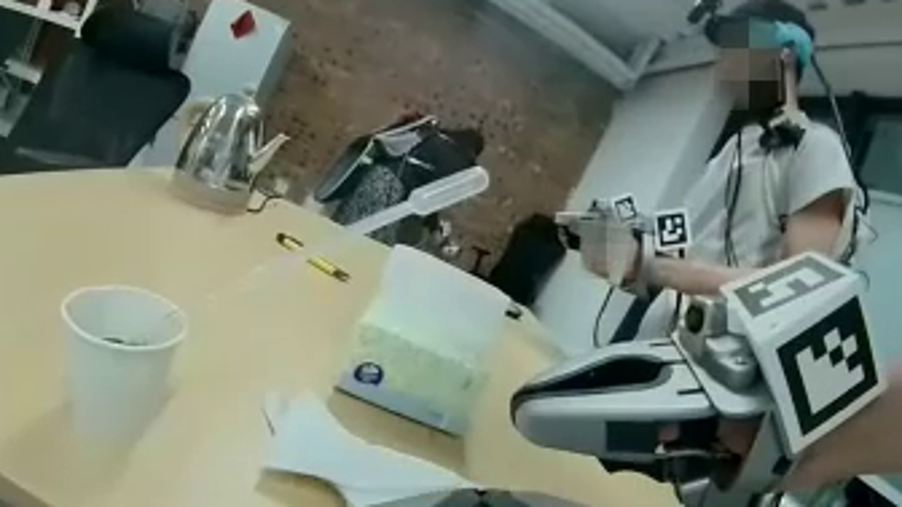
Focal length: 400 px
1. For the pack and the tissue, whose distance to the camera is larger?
The pack is farther.
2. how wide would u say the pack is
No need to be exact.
The pack: about 0.12 m.
